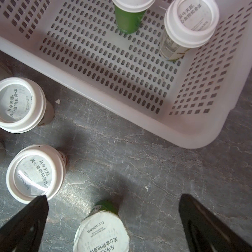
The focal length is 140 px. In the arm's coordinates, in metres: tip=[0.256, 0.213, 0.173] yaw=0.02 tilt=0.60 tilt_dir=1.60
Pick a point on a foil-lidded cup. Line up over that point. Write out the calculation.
Foil-lidded cup: pixel (101, 233)
Going straight down, the gripper lands at: (113, 166)
Gap right in the picture: about -0.014 m
Gap up in the picture: about -0.071 m
Picture right, in the arm's axes = (cos(yaw), sin(yaw)) = (cos(0.02), sin(0.02)) = (1.000, 0.020)
Picture up, in the arm's axes = (-sin(yaw), cos(yaw)) = (-0.020, 1.000)
Move = gap right * picture right + gap up * picture up = -0.014 * (1.000, 0.020) + (-0.071) * (-0.020, 1.000) = (-0.013, -0.071) m
Target = tip + move = (0.256, 0.213) + (-0.013, -0.071) = (0.243, 0.142) m
Distance to move = sqrt((-0.013)^2 + (-0.071)^2) = 0.072 m
Lined up to begin with (within 0.02 m)? 0.072 >= 0.02, so no
